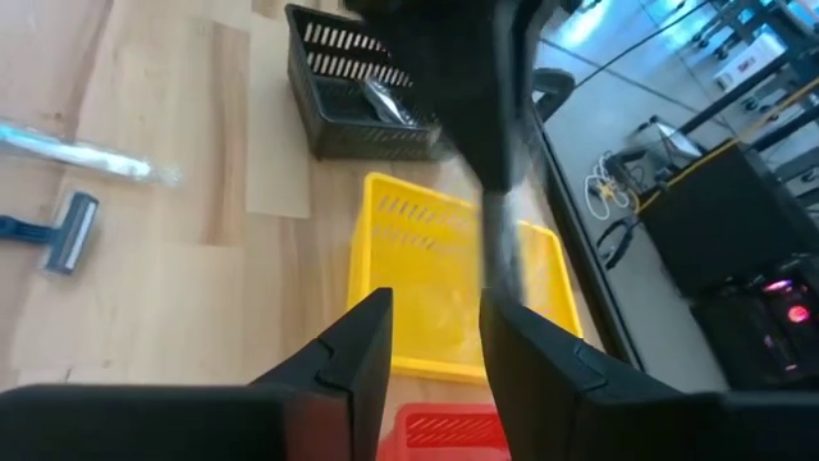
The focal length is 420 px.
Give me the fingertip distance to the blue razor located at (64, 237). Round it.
Looks like 8 in.
